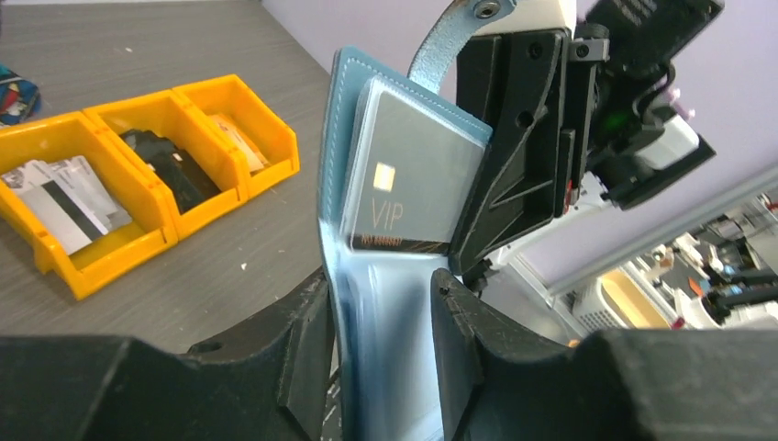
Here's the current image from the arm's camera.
Distance from the jaw tips to the grey credit card located at <413, 175> along the approach axis? Answer in millimeters.
Close to 33 mm.
gripper axis vs the grey credit card located at <413, 175>: inside 40 mm?
Yes.
